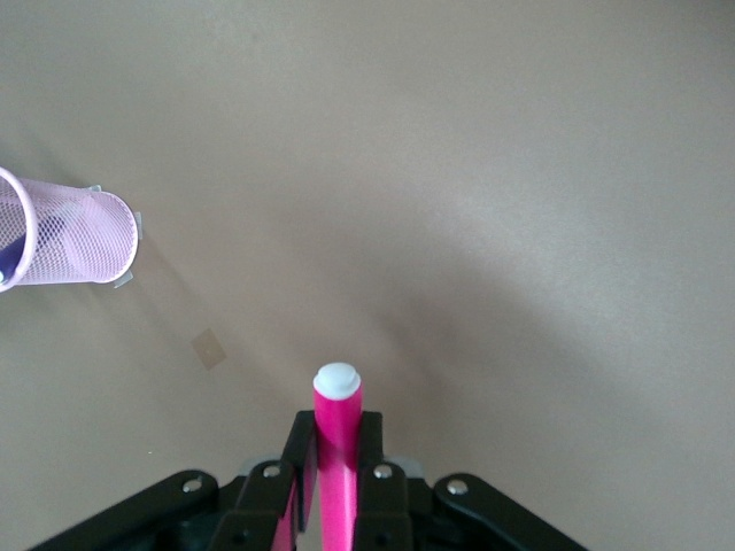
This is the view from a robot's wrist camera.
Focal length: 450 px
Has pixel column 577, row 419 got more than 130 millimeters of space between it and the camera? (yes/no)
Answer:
yes
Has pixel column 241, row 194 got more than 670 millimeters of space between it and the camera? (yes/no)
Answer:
no
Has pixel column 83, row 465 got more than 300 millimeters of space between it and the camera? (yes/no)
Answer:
yes
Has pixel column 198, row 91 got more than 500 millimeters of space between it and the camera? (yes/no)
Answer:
no
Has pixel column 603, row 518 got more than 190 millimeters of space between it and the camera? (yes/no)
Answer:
yes
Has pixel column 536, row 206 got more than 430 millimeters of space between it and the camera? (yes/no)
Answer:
no
